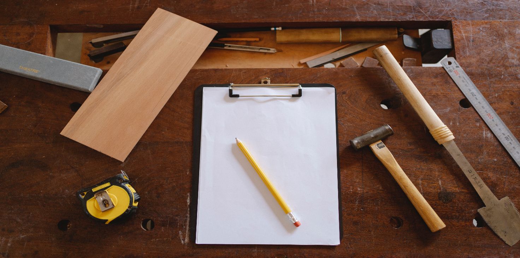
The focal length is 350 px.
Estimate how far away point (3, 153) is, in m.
0.58
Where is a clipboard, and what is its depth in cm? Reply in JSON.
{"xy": [236, 94], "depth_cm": 58.7}
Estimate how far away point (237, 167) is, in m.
0.56
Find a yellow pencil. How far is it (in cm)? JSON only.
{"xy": [269, 185], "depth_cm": 54.6}
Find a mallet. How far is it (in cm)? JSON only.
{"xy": [398, 173], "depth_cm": 54.8}
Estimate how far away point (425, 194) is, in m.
0.56
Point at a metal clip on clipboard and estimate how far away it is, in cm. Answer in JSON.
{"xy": [265, 84], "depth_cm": 58.8}
